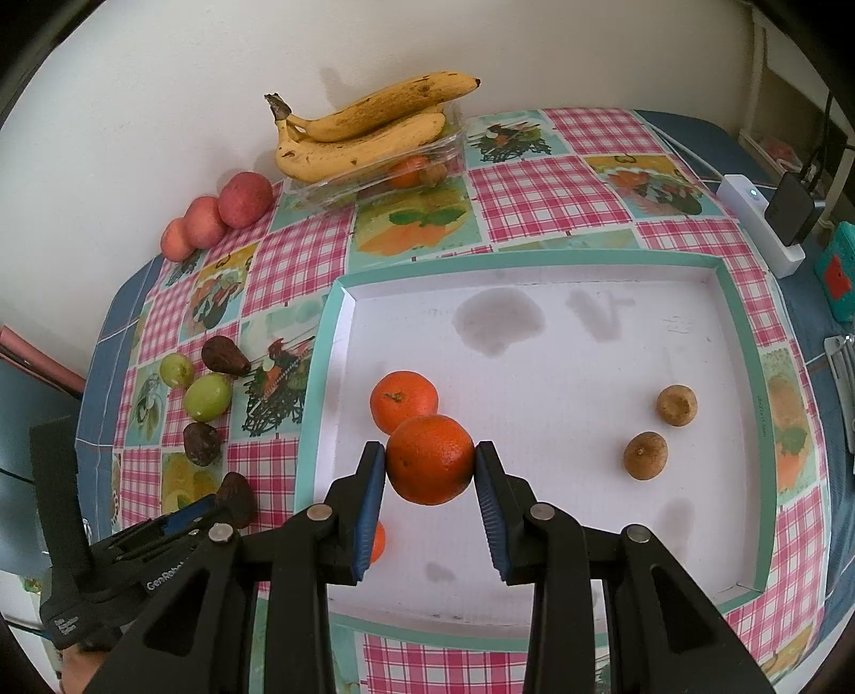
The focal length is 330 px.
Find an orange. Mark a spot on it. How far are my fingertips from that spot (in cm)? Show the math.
Where the fingertips would meet: at (428, 456), depth ~ 12.9 cm
Orange: at (402, 396), depth ~ 17.8 cm
Ahead = object depth - fingertip depth = 17.8 - 12.9 = 4.9 cm
Right of the fingertips ~ -1.4 cm
Down from the fingertips ~ -2.0 cm
Distance = sqrt(ahead**2 + right**2 + down**2) = sqrt(4.9**2 + (-1.4)**2 + (-2.0)**2) = 5.5 cm
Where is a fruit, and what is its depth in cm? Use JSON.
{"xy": [428, 451], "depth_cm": 10.8}
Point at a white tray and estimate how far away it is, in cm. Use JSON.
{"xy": [607, 329], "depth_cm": 19.1}
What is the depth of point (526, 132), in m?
0.30
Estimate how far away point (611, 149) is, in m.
0.26
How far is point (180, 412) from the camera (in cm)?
27.9
